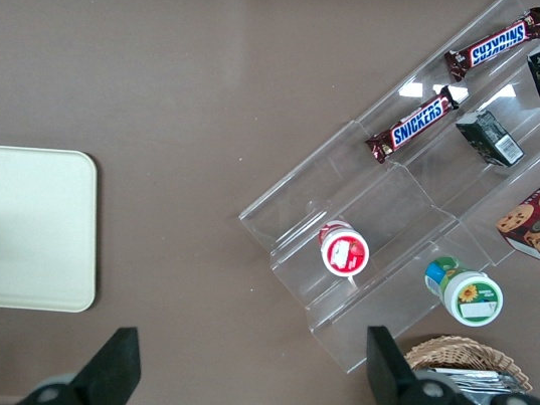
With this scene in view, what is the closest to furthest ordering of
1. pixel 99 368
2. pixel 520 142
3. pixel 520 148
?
pixel 99 368
pixel 520 148
pixel 520 142

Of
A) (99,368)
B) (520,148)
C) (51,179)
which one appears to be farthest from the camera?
(51,179)

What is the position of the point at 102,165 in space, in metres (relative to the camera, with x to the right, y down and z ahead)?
(-0.257, -0.057, 0.620)

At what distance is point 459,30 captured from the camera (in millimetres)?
564

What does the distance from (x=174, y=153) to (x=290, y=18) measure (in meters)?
0.26

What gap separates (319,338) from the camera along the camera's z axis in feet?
1.77

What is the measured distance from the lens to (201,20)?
1.906ft

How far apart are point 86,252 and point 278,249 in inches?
11.80

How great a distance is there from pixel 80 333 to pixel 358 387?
456 millimetres

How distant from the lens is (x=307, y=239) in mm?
590

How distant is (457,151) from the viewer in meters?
0.58

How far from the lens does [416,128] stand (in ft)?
1.66

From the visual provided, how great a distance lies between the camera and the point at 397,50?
57.1cm

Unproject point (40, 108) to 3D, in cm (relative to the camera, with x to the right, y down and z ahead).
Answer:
(-34.7, -14.4, 61.6)

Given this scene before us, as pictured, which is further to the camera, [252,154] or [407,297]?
[252,154]

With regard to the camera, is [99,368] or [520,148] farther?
[520,148]

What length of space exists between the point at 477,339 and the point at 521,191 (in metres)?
0.24

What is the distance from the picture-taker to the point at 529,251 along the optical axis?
0.43m

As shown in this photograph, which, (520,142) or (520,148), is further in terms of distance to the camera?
(520,142)

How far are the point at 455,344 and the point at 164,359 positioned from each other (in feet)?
1.48

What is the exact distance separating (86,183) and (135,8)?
270mm

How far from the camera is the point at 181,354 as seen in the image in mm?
656

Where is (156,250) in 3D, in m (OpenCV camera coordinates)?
(-0.178, 0.076, 0.633)
